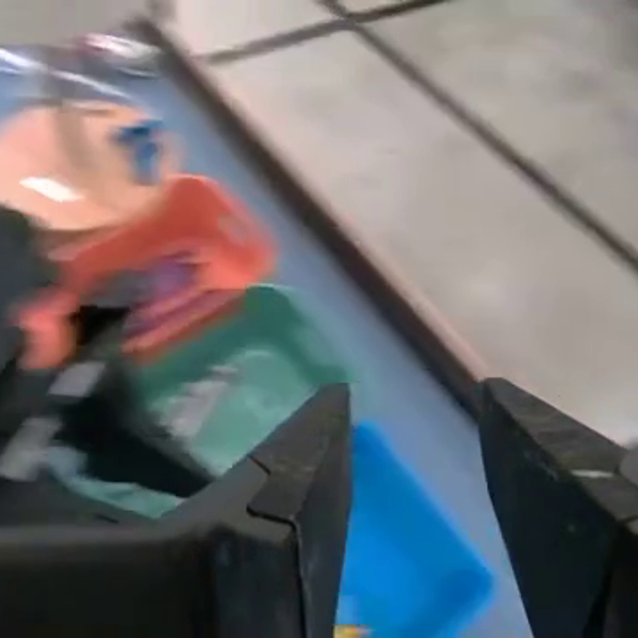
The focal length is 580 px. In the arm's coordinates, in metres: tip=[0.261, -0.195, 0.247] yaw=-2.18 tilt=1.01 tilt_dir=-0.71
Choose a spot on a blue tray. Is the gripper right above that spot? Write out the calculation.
Blue tray: pixel (417, 585)
Spot straight below the gripper: (304, 627)
Error right in the image ~ 0.062 m
Error up in the image ~ 0.023 m
Image right, in the arm's axes = (cos(yaw), sin(yaw)) = (cos(-2.18), sin(-2.18)) = (-0.572, -0.820)
Image up, in the arm's axes = (-sin(yaw), cos(yaw)) = (0.820, -0.572)
Move = error right * image right + error up * image up = 0.062 * (-0.572, -0.820) + 0.023 * (0.820, -0.572) = (-0.017, -0.064) m
Goal = tip + move = (0.261, -0.195) + (-0.017, -0.064) = (0.244, -0.259) m
Distance to move = sqrt((-0.017)**2 + (-0.064)**2) = 0.066 m
Lined up (within 0.02 m)? 0.066 >= 0.02, so no
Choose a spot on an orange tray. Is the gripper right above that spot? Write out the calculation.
Orange tray: pixel (201, 245)
Spot straight below the gripper: (304, 627)
Error right in the image ~ -0.094 m
Error up in the image ~ 0.249 m
Image right, in the arm's axes = (cos(yaw), sin(yaw)) = (cos(-2.18), sin(-2.18)) = (-0.572, -0.820)
Image up, in the arm's axes = (-sin(yaw), cos(yaw)) = (0.820, -0.572)
Move = error right * image right + error up * image up = -0.094 * (-0.572, -0.820) + 0.249 * (0.820, -0.572) = (0.258, -0.065) m
Goal = tip + move = (0.261, -0.195) + (0.258, -0.065) = (0.519, -0.260) m
Distance to move = sqrt(0.258**2 + (-0.065)**2) = 0.266 m
Lined up (within 0.02 m)? 0.266 >= 0.02, so no
